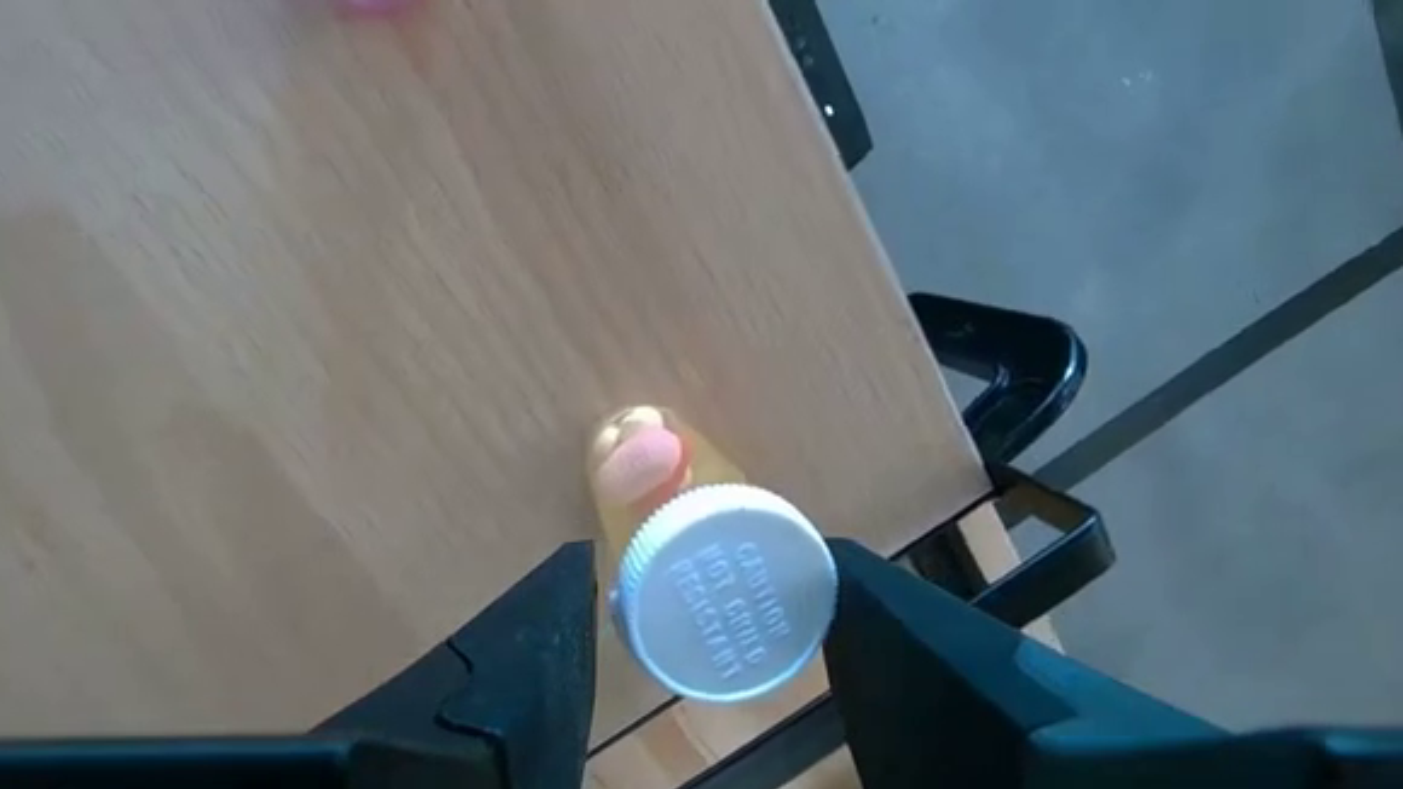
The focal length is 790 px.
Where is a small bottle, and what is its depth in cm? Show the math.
Location: (717, 569)
Edge pixels: (626, 644), (749, 485)
Size in pixels = √((749 - 626)² + (644 - 485)²) = 201 px
Real size ≈ 2.3 cm
Distance = focal length · real size / size in pixels = 790 · 2.3 / 201 = 9.0 cm
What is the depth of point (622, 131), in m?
0.13
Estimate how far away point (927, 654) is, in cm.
7.3
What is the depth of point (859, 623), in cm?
8.9
